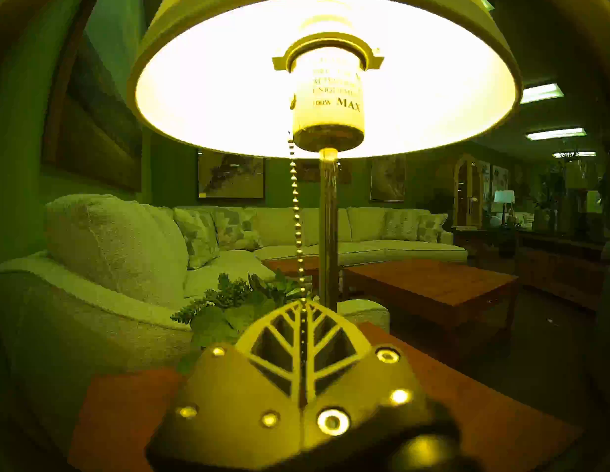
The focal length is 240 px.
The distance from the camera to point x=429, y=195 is 4.1 metres.
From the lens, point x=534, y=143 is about 4.3 metres away.
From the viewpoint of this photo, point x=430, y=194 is 4.1 metres away.
